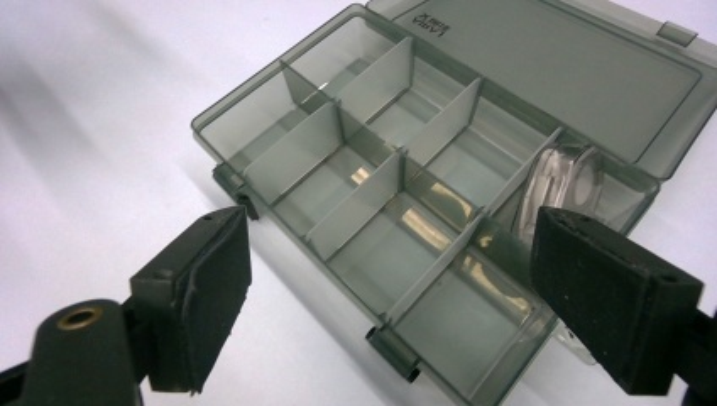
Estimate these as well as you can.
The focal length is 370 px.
> depth from camera for the surface at (x=479, y=244)
In centimetres, please.
18.8 centimetres.
> Please tell me the depth of the surface at (x=631, y=224) as seen from the camera. In centimetres, please.
15.7 centimetres.
> Is distance camera to the surface at (x=418, y=249) smaller than 45 centimetres? Reply YES or NO.
YES.
> Is distance camera to the surface at (x=345, y=27) smaller than 50 centimetres? Reply YES or NO.
YES.
> Find the distance between the surface at (x=100, y=251) and the camera. In centimetres, please.
21.6 centimetres.
